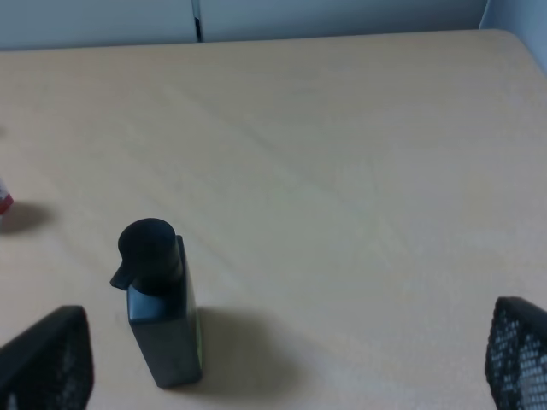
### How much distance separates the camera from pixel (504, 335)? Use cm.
10.2 cm.

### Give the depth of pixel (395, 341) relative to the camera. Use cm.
The depth is 40.3 cm.

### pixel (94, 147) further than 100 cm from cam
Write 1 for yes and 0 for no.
0

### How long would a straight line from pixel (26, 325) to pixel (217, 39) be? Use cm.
Roughly 44.8 cm.

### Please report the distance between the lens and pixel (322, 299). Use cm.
Estimated at 42.6 cm.

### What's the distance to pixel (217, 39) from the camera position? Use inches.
27.8 in from the camera.

